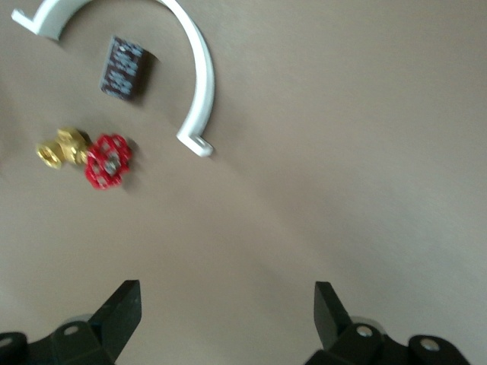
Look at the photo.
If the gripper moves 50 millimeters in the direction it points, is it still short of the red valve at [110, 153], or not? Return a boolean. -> true
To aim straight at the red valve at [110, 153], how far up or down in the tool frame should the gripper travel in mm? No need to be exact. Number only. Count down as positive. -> -82
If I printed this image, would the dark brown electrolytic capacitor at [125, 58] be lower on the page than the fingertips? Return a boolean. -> false
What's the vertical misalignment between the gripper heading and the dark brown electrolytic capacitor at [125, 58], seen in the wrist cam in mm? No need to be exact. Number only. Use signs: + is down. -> -160
